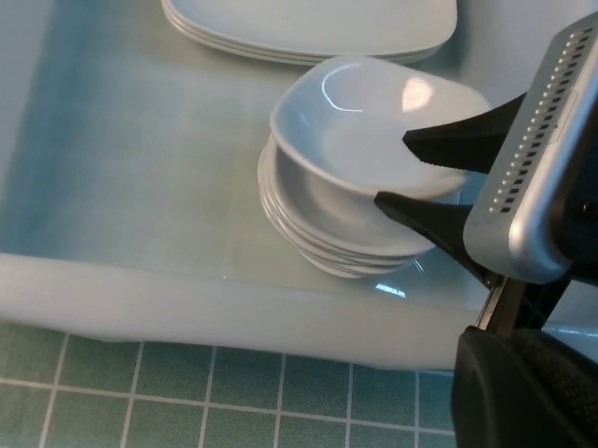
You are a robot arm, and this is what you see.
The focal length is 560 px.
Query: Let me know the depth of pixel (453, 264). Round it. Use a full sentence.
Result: The camera sees pixel (453, 264) at a depth of 17 inches.
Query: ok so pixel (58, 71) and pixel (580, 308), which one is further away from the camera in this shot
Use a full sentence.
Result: Of the two, pixel (58, 71) and pixel (580, 308), the farther is pixel (58, 71).
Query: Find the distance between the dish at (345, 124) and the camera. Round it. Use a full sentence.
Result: From the lens, the dish at (345, 124) is about 15 inches away.
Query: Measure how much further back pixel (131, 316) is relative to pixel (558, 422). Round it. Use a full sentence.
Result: From the viewpoint, pixel (131, 316) is farther than pixel (558, 422) by approximately 6 inches.
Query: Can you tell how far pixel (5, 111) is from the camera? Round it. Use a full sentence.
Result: Pixel (5, 111) is at a depth of 15 inches.
